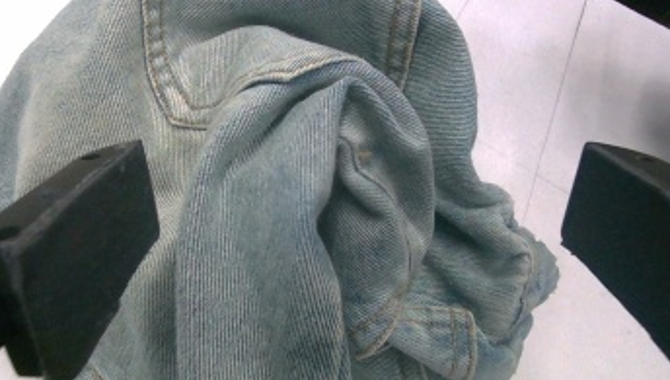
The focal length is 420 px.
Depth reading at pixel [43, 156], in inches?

4.9 inches.

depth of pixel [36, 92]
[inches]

5.2 inches.

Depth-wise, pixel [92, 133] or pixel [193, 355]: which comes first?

Pixel [193, 355].

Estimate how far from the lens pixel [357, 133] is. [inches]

4.7 inches.

